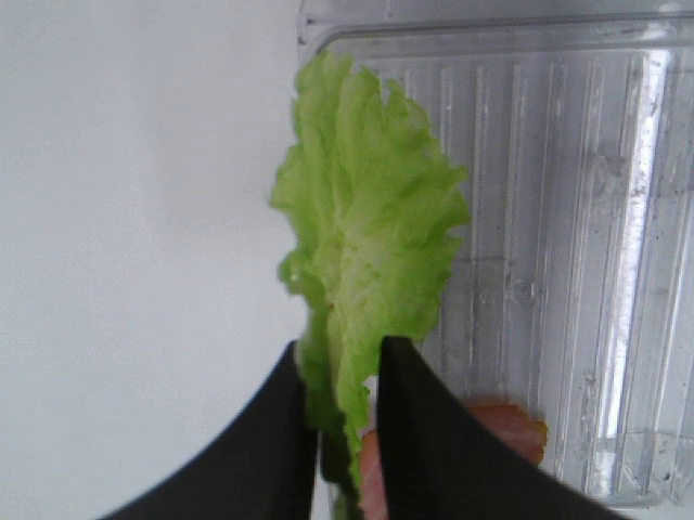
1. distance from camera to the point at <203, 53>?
Roughly 0.17 m.
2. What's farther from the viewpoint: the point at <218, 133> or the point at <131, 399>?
The point at <131, 399>.
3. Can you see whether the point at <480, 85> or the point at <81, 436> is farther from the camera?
The point at <81, 436>.
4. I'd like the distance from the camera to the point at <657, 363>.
Roughly 0.19 m.
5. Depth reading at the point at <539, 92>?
Roughly 0.17 m.
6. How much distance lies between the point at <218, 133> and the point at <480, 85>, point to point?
Roughly 0.09 m.
